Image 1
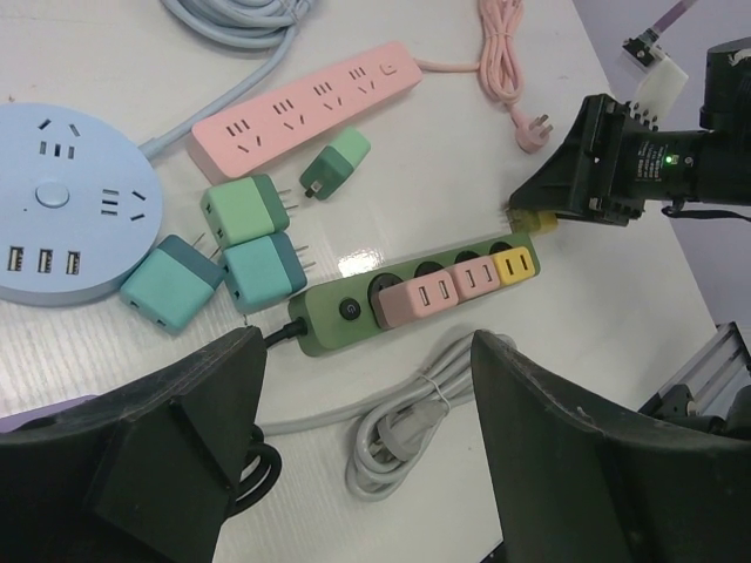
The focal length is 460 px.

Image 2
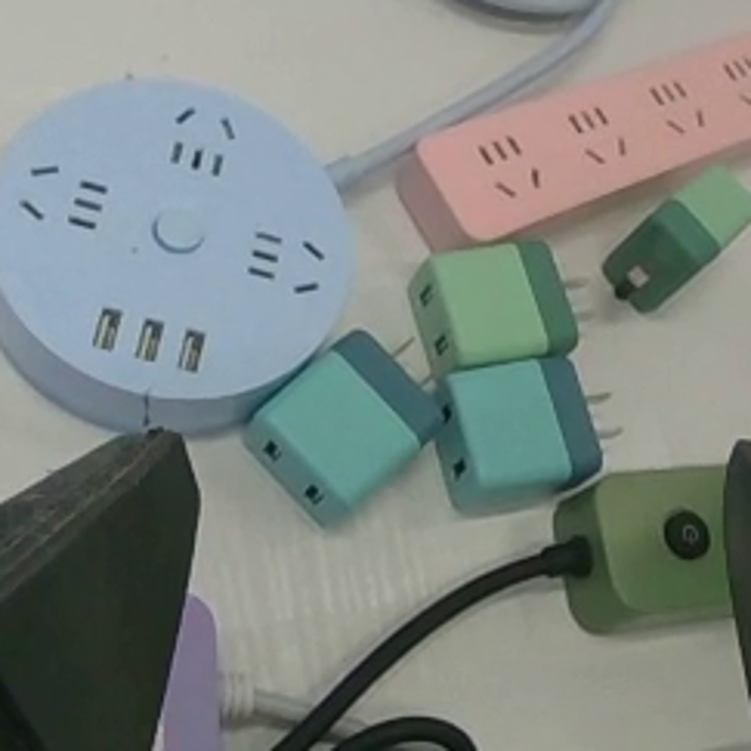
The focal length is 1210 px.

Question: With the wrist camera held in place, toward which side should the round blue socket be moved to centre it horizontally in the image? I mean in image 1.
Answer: right

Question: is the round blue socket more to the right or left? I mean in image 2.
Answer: left

